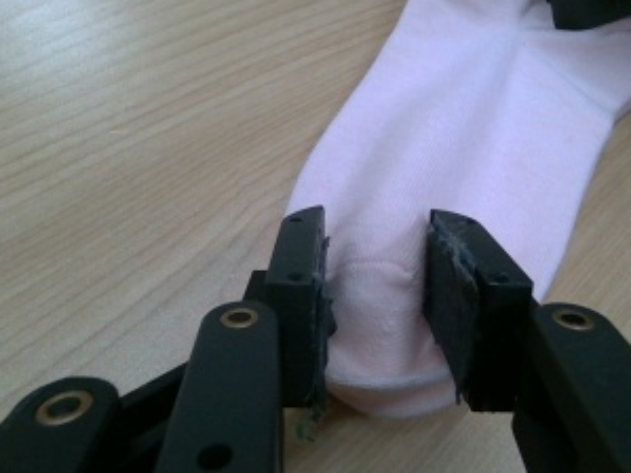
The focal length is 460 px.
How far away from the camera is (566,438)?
6.0 centimetres

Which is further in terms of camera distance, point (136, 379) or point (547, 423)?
point (136, 379)

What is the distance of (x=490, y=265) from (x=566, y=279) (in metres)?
0.057

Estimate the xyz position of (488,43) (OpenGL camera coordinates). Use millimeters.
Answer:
(61, 68, -159)

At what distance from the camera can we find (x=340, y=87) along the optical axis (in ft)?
0.489

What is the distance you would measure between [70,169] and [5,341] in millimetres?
45

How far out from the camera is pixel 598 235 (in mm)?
136

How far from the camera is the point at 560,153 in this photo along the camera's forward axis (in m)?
0.139

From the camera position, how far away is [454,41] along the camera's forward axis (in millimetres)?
159

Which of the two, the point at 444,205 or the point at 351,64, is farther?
the point at 351,64

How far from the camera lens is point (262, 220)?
0.121 meters

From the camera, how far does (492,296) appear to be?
71mm

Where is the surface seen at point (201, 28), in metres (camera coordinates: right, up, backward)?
(-0.037, 0.068, -0.152)

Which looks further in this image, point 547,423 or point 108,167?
point 108,167

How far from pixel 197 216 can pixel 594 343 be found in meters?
0.091

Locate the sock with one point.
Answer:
(484, 125)

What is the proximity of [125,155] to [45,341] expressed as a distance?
0.168ft

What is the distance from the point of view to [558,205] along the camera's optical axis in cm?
12.5
